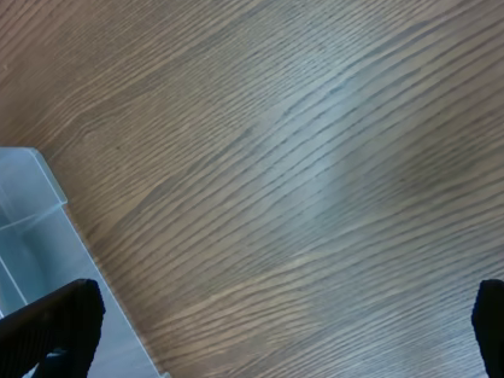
The container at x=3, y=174: how far in front of the fingers, along the direction the hand points? (Unit: m) Answer in a sentence. -> I'd say 0.292 m.
In this picture, the container is left of the gripper or right? Tell me briefly. -> Hmm, left.
